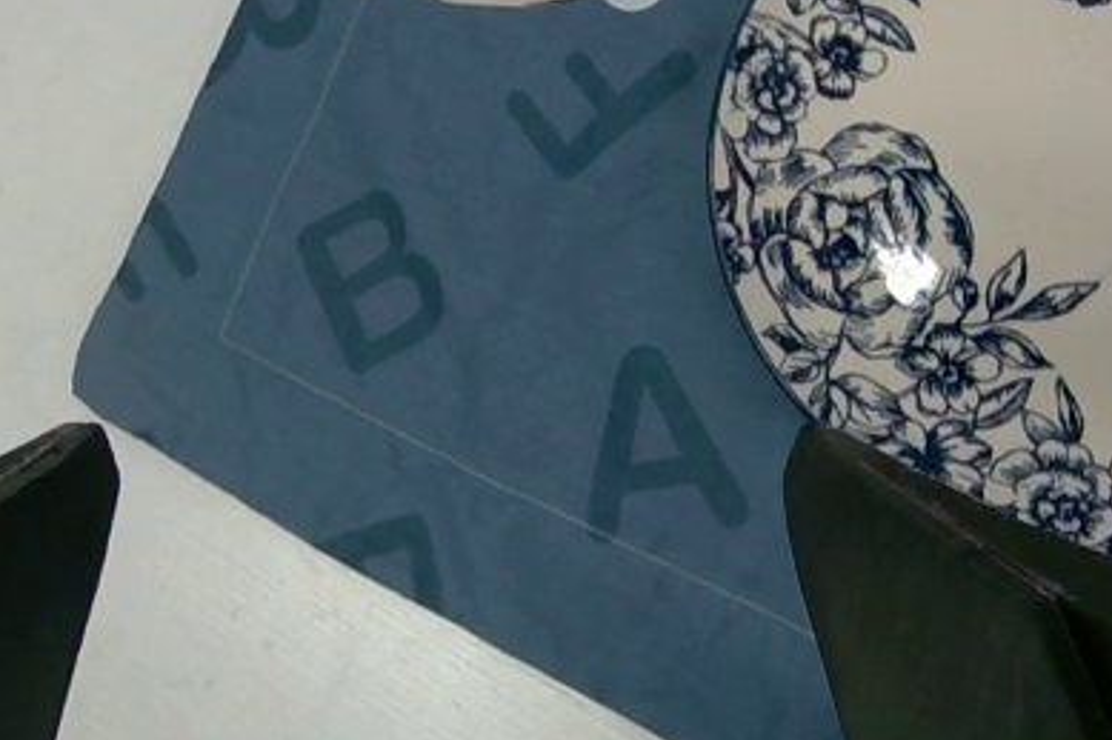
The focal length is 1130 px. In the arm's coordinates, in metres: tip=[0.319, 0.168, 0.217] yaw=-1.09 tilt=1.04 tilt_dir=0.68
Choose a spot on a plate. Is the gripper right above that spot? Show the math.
Plate: at (1079, 124)
Going straight down, the gripper lands at: (680, 455)
Offset right in the picture: about 0.116 m
Offset up in the picture: about 0.091 m
Picture right, in the arm's axes = (cos(yaw), sin(yaw)) = (cos(-1.09), sin(-1.09)) = (0.462, -0.887)
Picture up, in the arm's axes = (-sin(yaw), cos(yaw)) = (0.887, 0.462)
Move = offset right * picture right + offset up * picture up = 0.116 * (0.462, -0.887) + 0.091 * (0.887, 0.462) = (0.134, -0.061) m
New position = tip + move = (0.319, 0.168) + (0.134, -0.061) = (0.453, 0.107) m
Length of the move = sqrt(0.134^2 + (-0.061)^2) = 0.147 m
Lined up (within 0.02 m)? 0.147 >= 0.02, so no
